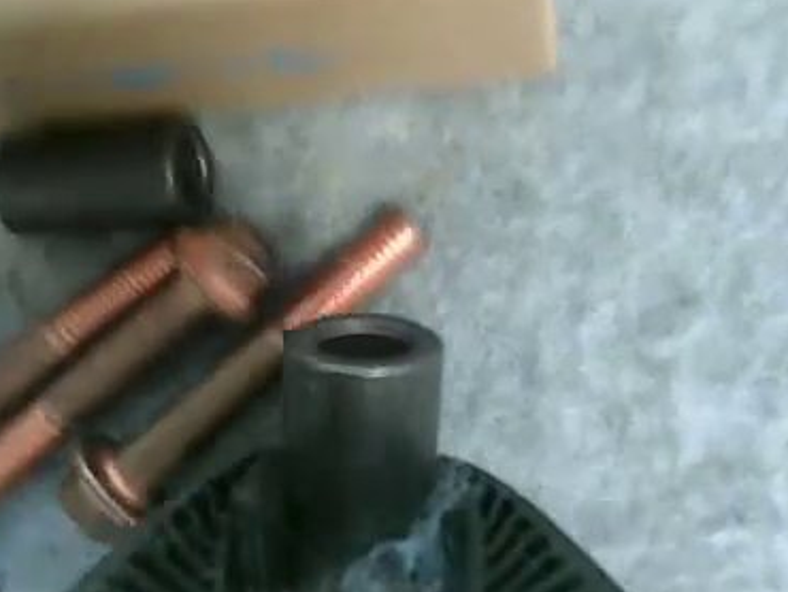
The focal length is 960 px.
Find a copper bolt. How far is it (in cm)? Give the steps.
Position in the image: (109, 488)
Opposite edges: (74, 518), (396, 211)
Span in the image = sqrt((396 - 74)**2 + (518 - 211)**2) = 445 px
Physical span ~ 7.6 cm
Depth = focal length * physical span / span in the image = 960 * 7.6 / 445 = 16.4 cm
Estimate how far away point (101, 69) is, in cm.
14.2
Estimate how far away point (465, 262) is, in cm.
16.2
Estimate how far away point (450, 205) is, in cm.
16.3
